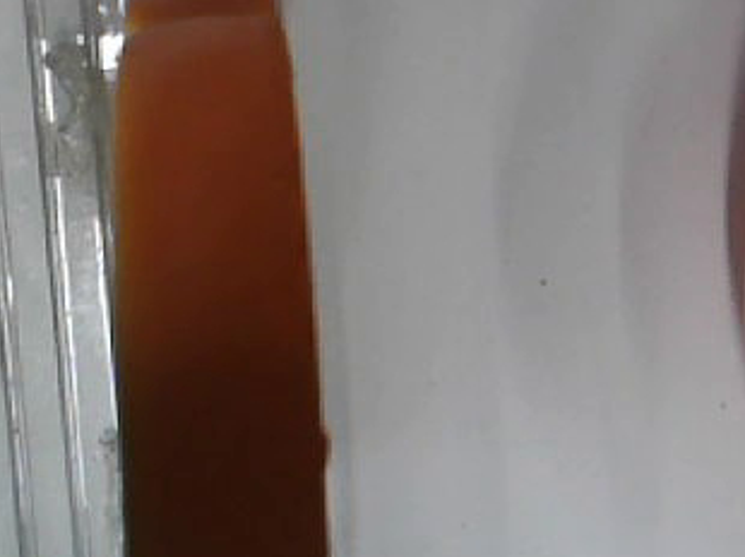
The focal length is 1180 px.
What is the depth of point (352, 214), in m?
0.244
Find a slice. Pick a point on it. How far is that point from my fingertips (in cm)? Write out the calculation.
Where the fingertips would meet: pixel (360, 467), depth ≈ 12.1 cm
Slice: pixel (212, 274), depth ≈ 10.6 cm
Ahead = object depth − fingertip depth = 10.6 − 12.1 = -1.5 cm
Right of the fingertips ≈ -1.3 cm
Down from the fingertips ≈ -2.1 cm
Total distance = √(ahead² + right² + down²) = √((-1.5)² + (-1.3)² + (-2.1)²) = 2.9 cm
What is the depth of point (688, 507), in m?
0.257
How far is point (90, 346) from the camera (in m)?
0.243
